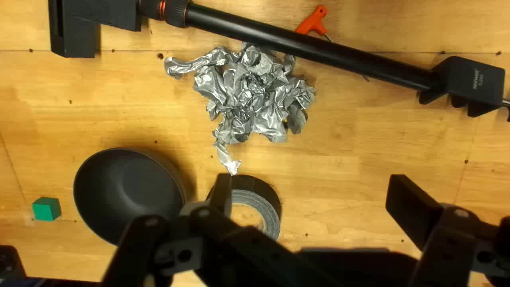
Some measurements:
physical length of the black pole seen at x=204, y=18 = 12.7 in
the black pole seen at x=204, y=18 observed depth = 14.0 in
